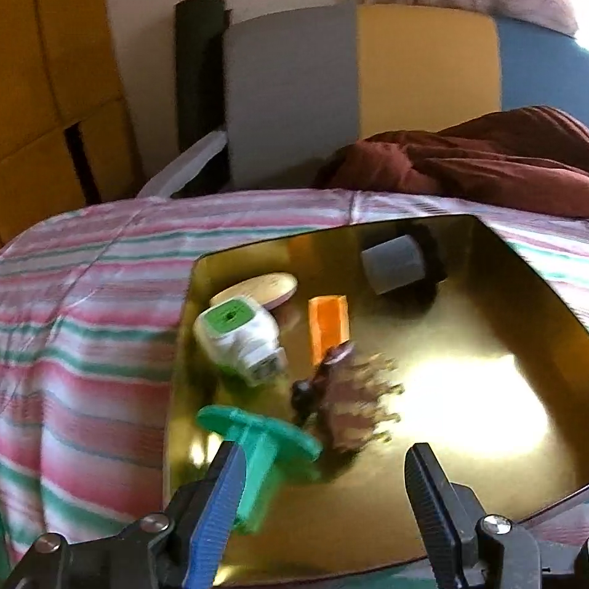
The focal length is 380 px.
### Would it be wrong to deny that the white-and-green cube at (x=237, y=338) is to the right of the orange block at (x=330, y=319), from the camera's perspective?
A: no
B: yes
A: no

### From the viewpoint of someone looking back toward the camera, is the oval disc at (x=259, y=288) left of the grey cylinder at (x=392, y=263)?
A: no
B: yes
A: no

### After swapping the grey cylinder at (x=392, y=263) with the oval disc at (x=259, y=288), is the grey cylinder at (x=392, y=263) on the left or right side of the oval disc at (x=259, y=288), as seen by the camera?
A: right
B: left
B: left

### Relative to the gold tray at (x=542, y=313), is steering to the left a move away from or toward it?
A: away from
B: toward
A: away from

